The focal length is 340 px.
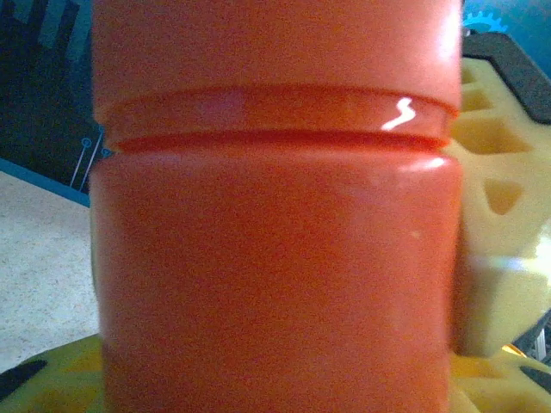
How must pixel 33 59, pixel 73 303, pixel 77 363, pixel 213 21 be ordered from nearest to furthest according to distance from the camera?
pixel 213 21, pixel 77 363, pixel 73 303, pixel 33 59

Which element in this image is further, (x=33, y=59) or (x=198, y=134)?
(x=33, y=59)

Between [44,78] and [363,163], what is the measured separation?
2.299ft

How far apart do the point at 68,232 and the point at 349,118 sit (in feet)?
1.899

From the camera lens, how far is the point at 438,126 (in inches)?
1.99

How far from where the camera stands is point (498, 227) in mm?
53

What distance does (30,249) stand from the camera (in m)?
0.450

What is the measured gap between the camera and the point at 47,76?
1.869 feet

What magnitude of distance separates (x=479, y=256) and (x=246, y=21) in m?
0.048

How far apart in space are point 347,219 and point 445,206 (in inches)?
0.66

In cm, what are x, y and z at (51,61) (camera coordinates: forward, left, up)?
(56.2, 38.0, 24.5)

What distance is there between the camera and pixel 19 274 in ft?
1.336

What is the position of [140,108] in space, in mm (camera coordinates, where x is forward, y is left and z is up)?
(48, 19, 14)

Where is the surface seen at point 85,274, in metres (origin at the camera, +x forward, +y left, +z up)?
(0.462, 0.264, -0.096)

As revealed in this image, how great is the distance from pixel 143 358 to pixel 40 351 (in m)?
0.395

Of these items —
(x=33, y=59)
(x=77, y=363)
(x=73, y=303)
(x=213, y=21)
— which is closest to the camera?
(x=213, y=21)

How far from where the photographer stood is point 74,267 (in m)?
0.462

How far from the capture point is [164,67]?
1.78 inches

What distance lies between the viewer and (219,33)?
0.043 metres

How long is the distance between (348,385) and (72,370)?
51 millimetres

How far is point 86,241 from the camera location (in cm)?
52.3

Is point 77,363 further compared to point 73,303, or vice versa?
point 73,303
